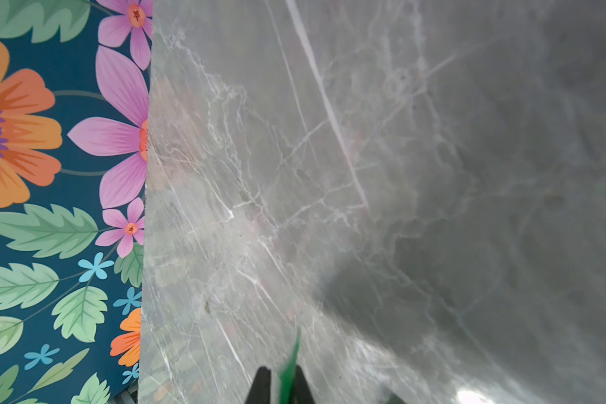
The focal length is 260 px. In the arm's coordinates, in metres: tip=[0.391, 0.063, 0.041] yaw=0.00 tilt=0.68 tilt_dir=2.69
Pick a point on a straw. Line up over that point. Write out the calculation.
Straw: at (293, 351)
Spot straight below the gripper: (316, 343)
Error right in the image: about -0.013 m
Error up in the image: about -0.008 m
Image right, in the arm's axes = (cos(yaw), sin(yaw)) = (cos(0.00), sin(0.00)) = (1.000, 0.000)
Image up, in the arm's axes = (-sin(yaw), cos(yaw)) = (0.000, 1.000)
Move = error right * image right + error up * image up = -0.013 * (1.000, 0.000) + (-0.008) * (0.000, 1.000) = (-0.013, -0.008) m
Target = tip + move = (0.391, 0.063) + (-0.013, -0.008) = (0.378, 0.055) m
Length of the move = sqrt((-0.013)^2 + (-0.008)^2) = 0.015 m
Lined up before moving (within 0.02 m)? 0.015 < 0.02, so yes
